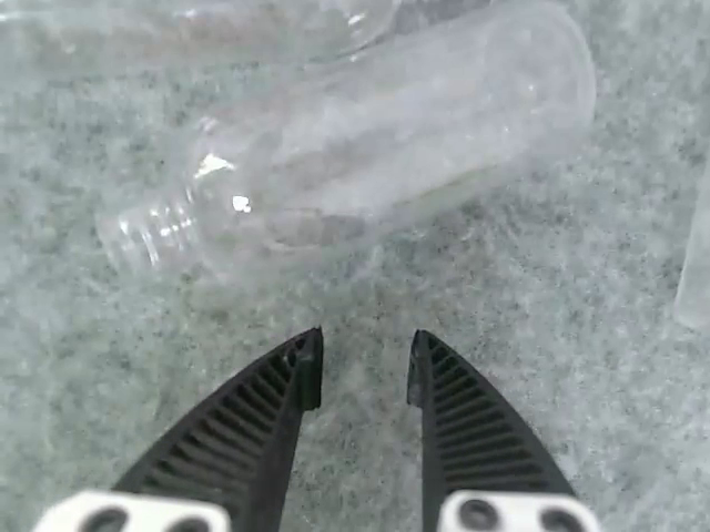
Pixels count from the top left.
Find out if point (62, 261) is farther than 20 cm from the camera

No.

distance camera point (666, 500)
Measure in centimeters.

15.0 cm or so.

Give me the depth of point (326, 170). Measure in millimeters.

It's about 138 mm away.

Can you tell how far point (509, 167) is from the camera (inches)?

About 5.8 in.

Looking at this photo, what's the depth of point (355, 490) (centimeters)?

Approximately 13.3 cm.

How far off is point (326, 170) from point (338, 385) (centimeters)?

roughly 5.9 cm

